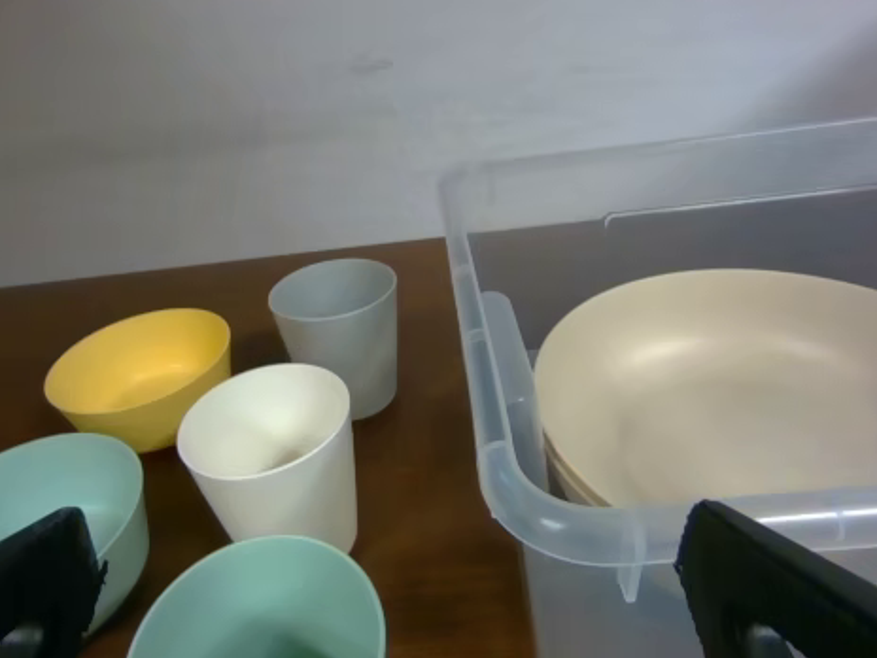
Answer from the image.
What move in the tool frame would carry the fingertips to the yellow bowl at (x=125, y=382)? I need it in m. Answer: Left 0.196 metres, then down 0.163 metres, then forward 0.307 metres
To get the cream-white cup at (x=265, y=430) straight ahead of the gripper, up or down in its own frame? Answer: Down
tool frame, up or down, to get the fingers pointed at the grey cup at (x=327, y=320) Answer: Down
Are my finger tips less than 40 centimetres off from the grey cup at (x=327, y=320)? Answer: Yes
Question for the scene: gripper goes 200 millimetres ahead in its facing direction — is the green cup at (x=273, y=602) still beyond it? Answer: No
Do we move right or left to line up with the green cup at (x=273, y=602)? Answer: Left
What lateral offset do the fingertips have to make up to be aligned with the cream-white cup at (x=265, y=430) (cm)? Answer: Left 6.5 centimetres
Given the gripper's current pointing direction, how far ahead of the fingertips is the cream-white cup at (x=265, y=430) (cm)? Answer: Roughly 18.3 centimetres
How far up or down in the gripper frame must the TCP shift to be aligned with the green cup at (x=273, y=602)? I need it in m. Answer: Down 0.111 metres
